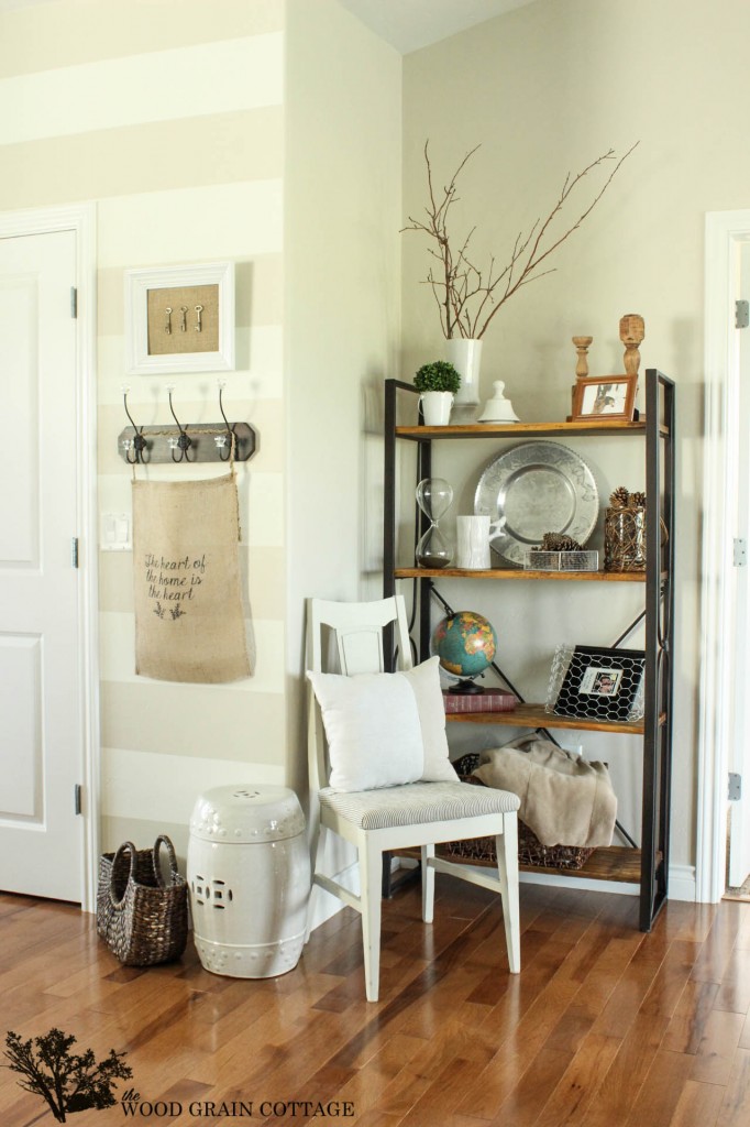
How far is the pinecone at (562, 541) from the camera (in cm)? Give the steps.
Opposite edges: (541, 546), (582, 547)
Physical size ≈ 12.3 cm
Apparent size = sqrt((582 - 541)^2 + (547 - 546)^2) = 41 px
Focal length ≈ 1130 px
Distance from the camera = focal length * physical size / apparent size = 1130 * 12.3 / 41 = 339.0 cm
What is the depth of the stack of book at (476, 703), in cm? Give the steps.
Opposite edges: (443, 702), (517, 699)
Physical size ≈ 23.1 cm
Apparent size = sqrt((517 - 443)^2 + (702 - 699)^2) = 74 px
Distance from the camera = focal length * physical size / apparent size = 1130 * 23.1 / 74 = 352.7 cm
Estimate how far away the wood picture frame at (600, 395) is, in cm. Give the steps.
Opposite edges: (572, 396), (635, 396)
Physical size ≈ 18.6 cm
Apparent size = 635 - 572 = 63 px
Distance from the camera = focal length * physical size / apparent size = 1130 * 18.6 / 63 = 333.6 cm
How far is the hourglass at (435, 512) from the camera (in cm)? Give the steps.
Opposite edges: (434, 478), (434, 568)
Physical size ≈ 28.2 cm
Apparent size = 568 - 478 = 90 px
Distance from the camera = focal length * physical size / apparent size = 1130 * 28.2 / 90 = 354.1 cm
